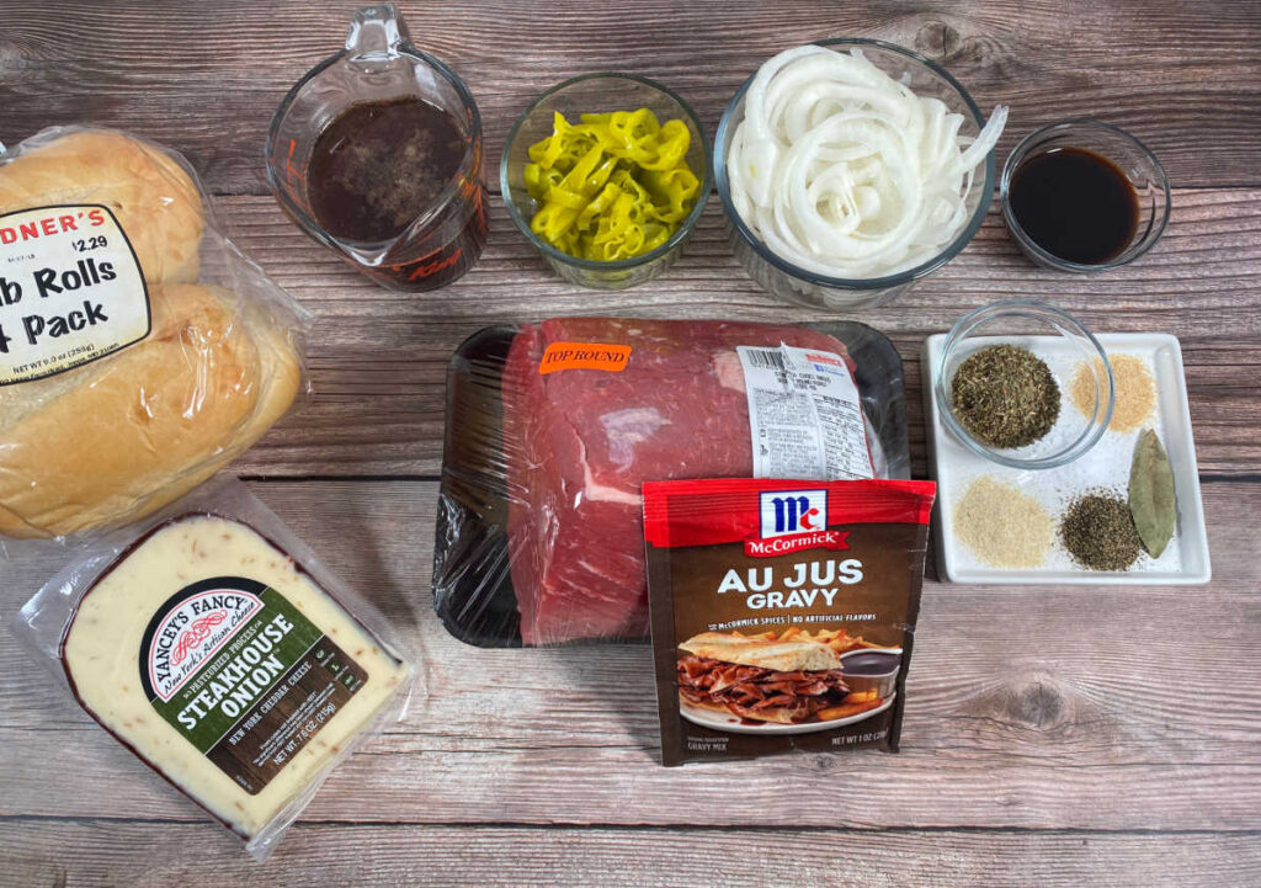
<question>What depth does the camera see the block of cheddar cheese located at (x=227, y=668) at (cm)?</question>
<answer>About 43.3 cm.</answer>
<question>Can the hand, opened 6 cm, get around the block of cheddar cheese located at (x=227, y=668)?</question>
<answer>No.</answer>
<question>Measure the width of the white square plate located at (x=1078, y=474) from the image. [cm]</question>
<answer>Somewhere near 11.3 cm.</answer>
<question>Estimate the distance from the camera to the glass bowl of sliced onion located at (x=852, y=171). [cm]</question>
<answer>It's roughly 43.6 cm from the lens.</answer>
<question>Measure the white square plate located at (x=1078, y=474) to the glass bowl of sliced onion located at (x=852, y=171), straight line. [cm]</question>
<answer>It's about 16.8 cm.</answer>
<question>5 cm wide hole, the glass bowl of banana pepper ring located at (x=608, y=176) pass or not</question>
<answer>No.</answer>
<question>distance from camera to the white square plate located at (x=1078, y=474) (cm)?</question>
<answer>Its depth is about 46.9 cm.</answer>
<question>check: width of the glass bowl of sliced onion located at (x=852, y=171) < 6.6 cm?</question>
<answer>No.</answer>
